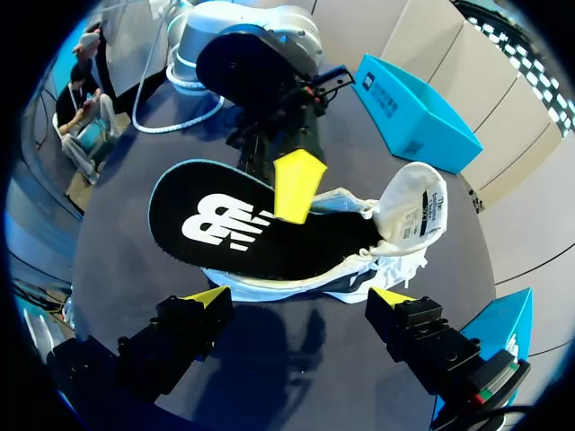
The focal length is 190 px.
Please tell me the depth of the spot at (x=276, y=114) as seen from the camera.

13.0 cm

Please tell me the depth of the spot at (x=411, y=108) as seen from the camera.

29.0 cm

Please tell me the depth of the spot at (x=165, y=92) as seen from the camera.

34.5 cm

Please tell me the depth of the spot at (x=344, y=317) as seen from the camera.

21.4 cm

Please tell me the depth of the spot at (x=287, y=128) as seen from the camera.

12.1 cm

